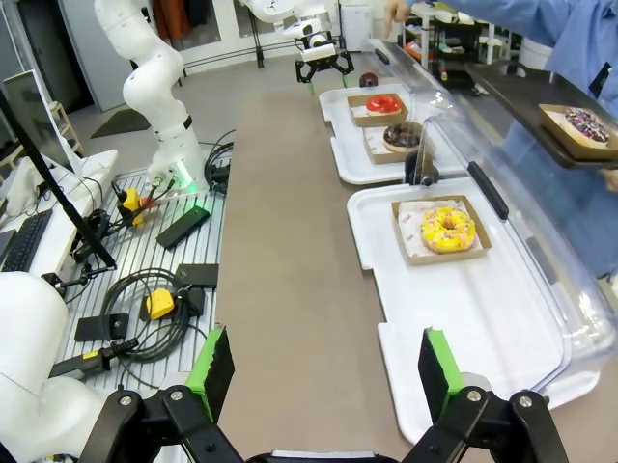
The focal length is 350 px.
The yellow donut at pixel (448, 230) appears at a camera distance of 543 millimeters.
The point at (214, 250) is farther from the camera than the point at (42, 297) by 537 millimeters.
The depth at the point at (446, 125) is 482 millimeters.
